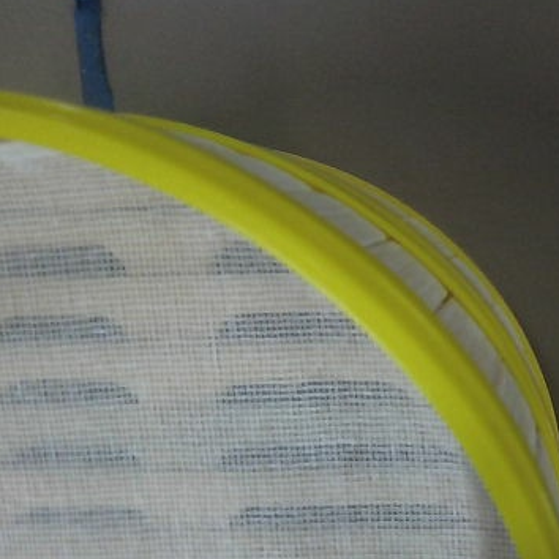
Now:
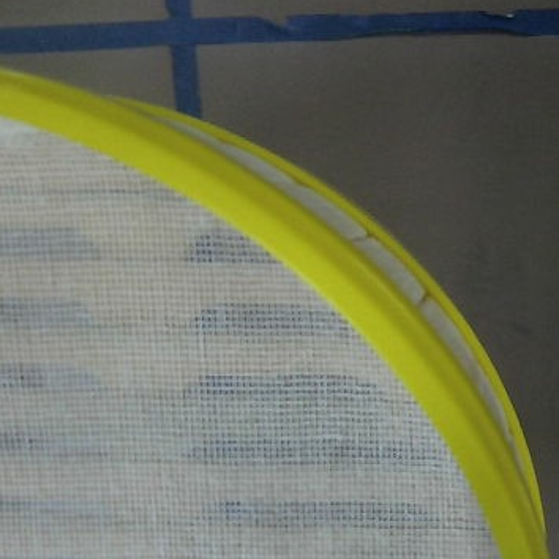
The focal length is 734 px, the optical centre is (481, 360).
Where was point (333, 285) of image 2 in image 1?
moved
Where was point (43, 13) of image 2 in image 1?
out of view
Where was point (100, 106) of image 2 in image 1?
moved
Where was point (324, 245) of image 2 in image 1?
moved
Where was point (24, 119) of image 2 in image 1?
moved
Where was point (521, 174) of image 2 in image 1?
out of view
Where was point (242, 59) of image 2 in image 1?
out of view
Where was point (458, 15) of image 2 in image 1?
out of view
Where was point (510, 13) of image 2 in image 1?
out of view
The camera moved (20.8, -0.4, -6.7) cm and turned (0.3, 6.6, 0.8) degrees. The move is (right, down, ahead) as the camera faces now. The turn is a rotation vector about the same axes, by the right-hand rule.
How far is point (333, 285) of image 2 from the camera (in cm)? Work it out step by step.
In image 1: it moved, so can't triangulate
Depth ~ 11.3 cm
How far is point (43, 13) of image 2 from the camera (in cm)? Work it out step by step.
In image 1: out of view, so can't triangulate
Depth ~ 28.3 cm
